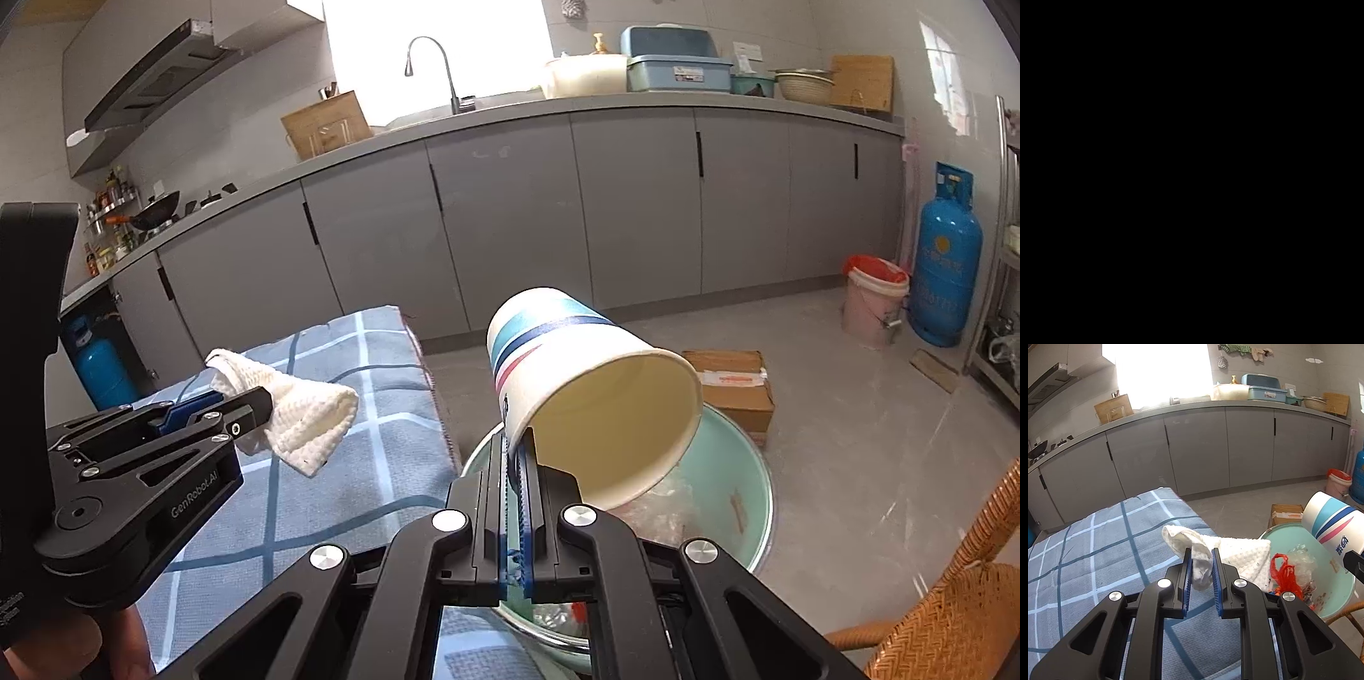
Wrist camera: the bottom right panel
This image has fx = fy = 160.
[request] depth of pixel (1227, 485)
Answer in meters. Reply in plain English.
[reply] Measured from the camera, pixel (1227, 485) is 1.285 m away.
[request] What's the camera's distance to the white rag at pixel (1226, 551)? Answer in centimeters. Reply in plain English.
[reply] In camera coordinates, the white rag at pixel (1226, 551) has a depth of 12.8 cm.
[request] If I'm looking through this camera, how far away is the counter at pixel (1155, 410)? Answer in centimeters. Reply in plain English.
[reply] The range from the camera to the counter at pixel (1155, 410) is 86.5 cm.
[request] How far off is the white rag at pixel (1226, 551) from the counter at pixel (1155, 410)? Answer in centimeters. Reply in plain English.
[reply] Between the counter at pixel (1155, 410) and the white rag at pixel (1226, 551), the distance is 105.2 cm.
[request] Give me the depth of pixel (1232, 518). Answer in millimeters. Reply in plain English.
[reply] The distance from the camera to pixel (1232, 518) is 1109 mm.
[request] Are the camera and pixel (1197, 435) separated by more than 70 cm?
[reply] yes
